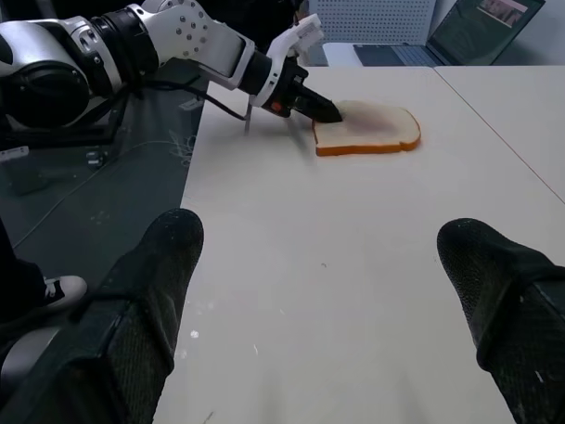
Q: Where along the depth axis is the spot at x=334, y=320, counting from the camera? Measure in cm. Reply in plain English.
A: Looking through the camera, the spot at x=334, y=320 is about 26.1 cm away.
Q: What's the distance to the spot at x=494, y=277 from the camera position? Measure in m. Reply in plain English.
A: The camera is separated from the spot at x=494, y=277 by 0.078 m.
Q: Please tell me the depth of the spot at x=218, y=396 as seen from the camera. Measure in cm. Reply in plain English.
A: From where the picture was taken, the spot at x=218, y=396 is about 22.3 cm away.
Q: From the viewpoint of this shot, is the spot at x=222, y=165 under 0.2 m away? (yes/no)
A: No.
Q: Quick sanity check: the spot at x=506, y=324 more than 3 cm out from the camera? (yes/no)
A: Yes.
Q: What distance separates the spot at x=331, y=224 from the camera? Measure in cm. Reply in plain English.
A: The camera sees the spot at x=331, y=224 at a depth of 33.6 cm.
